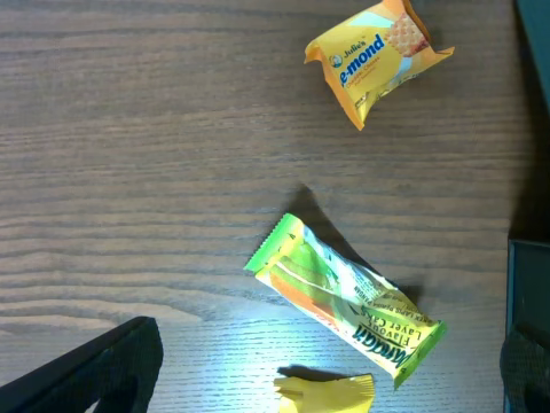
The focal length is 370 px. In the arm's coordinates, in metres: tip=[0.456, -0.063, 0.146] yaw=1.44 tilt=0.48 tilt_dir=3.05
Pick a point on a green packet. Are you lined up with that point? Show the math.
Green packet: pixel (331, 287)
Where the gripper would land: (331, 268)
Error right in the image ≈ 0.001 m
Error up in the image ≈ -0.012 m
Image right, in the arm's axes = (cos(yaw), sin(yaw)) = (cos(1.44), sin(1.44)) = (0.130, 0.991)
Image up, in the arm's axes = (-sin(yaw), cos(yaw)) = (-0.991, 0.130)
Move = error right * image right + error up * image up = 0.001 * (0.130, 0.991) + (-0.012) * (-0.991, 0.130) = (0.012, -0.001) m
Goal = tip + move = (0.456, -0.063) + (0.012, -0.001) = (0.468, -0.064) m
Distance to move = sqrt(0.012^2 + (-0.001)^2) = 0.012 m
Lined up (within 0.02 m)? 0.012 < 0.02, so yes
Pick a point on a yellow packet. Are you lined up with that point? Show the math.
Yellow packet: pixel (344, 395)
Where the gripper would land: (331, 268)
Error right in the image ≈ 0.009 m
Error up in the image ≈ -0.084 m
Image right, in the arm's axes = (cos(yaw), sin(yaw)) = (cos(1.44), sin(1.44)) = (0.130, 0.991)
Image up, in the arm's axes = (-sin(yaw), cos(yaw)) = (-0.991, 0.130)
Move = error right * image right + error up * image up = 0.009 * (0.130, 0.991) + (-0.084) * (-0.991, 0.130) = (0.084, -0.002) m
Goal = tip + move = (0.456, -0.063) + (0.084, -0.002) = (0.540, -0.065) m
Distance to move = sqrt(0.084^2 + (-0.002)^2) = 0.084 m
Lined up (within 0.02 m)? 0.084 >= 0.02, so no
